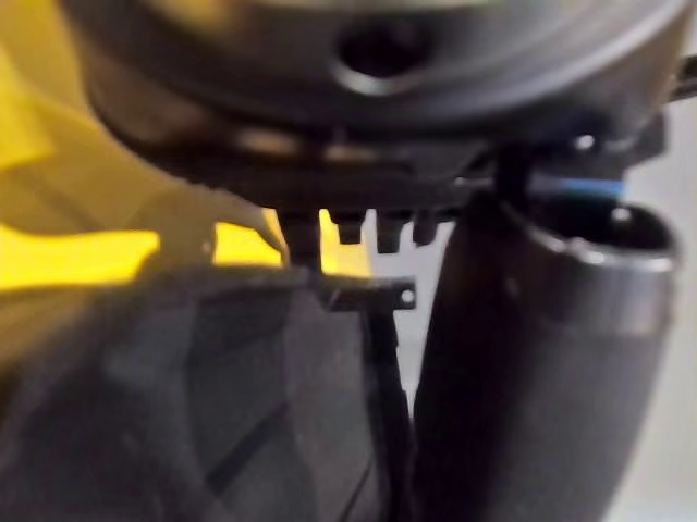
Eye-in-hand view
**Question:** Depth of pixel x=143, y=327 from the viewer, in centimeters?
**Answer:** Pixel x=143, y=327 sits about 9.6 cm away.

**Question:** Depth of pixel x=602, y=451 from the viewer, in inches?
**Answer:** 2.1 in or so.

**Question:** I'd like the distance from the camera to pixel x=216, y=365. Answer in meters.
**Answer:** It's roughly 0.110 m from the lens.

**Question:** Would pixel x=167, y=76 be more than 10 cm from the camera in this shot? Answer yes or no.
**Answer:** no

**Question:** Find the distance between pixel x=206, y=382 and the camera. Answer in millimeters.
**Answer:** It's about 111 mm away.

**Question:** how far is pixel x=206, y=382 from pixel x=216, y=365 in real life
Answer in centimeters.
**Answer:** Best guess: 0.7 cm.

